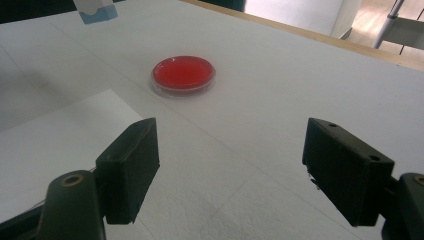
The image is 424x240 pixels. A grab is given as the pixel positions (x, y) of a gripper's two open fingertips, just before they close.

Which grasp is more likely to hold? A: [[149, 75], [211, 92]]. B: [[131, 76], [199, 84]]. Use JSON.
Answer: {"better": "A", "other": "finger_hits_object"}

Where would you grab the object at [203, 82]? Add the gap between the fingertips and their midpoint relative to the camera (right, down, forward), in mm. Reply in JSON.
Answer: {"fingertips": [[148, 81], [219, 76]], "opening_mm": 90, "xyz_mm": [-35, -52, 276]}

